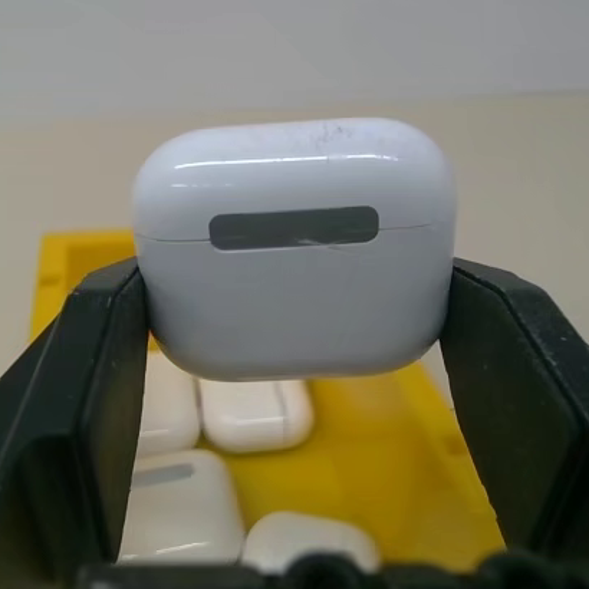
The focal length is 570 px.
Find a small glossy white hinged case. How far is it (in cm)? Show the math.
Pixel: (296, 240)
Edge pixels: (139, 258), (453, 240)
Span in the image = √((453 − 139)² + (258 − 240)²) = 315 px
True span ≈ 4.7 cm
Depth = focal length × true span / span in the image = 570 × 4.7 / 315 = 8.5 cm
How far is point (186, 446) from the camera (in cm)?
21.6
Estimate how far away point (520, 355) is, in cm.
6.8
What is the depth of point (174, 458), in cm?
20.4
